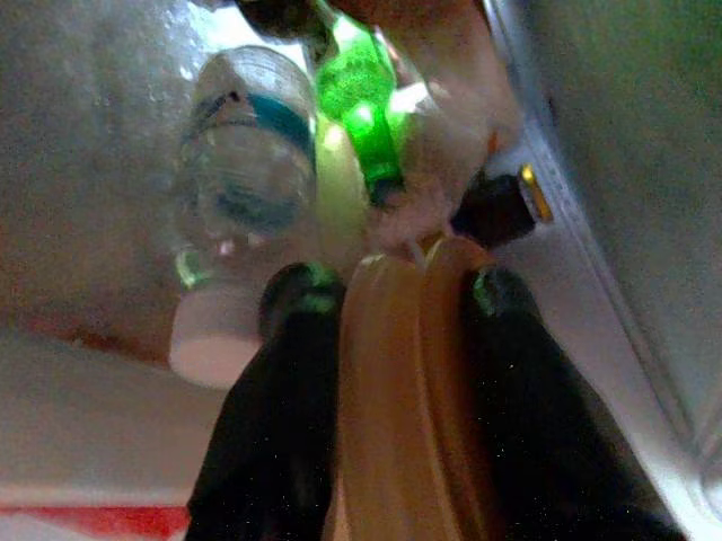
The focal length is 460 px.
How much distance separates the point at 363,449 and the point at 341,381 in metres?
0.01

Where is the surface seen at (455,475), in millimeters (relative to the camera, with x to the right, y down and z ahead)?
(13, 30, 65)

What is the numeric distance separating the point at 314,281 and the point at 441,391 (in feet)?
0.11

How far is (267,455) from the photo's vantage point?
0.194ft

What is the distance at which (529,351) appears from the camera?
70mm

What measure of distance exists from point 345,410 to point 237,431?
1.8 cm

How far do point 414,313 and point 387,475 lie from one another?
0.03 meters

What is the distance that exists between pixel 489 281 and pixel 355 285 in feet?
0.09

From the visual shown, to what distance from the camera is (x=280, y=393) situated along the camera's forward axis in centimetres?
6.5

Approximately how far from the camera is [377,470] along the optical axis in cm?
6.8

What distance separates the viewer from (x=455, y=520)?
0.201 feet

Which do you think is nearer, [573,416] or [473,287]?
[573,416]

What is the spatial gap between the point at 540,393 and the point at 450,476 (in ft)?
0.06

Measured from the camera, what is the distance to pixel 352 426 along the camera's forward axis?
2.85 inches

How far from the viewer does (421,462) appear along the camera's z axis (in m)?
0.07

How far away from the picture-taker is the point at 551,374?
0.217 feet

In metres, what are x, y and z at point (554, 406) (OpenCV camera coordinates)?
(0.026, 0.019, 0.062)

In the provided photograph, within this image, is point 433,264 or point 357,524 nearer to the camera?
point 357,524

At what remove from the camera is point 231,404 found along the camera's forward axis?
67mm

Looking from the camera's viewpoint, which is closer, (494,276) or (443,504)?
(443,504)

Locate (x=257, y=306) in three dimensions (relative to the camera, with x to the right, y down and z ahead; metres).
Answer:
(-0.024, 0.009, 0.101)
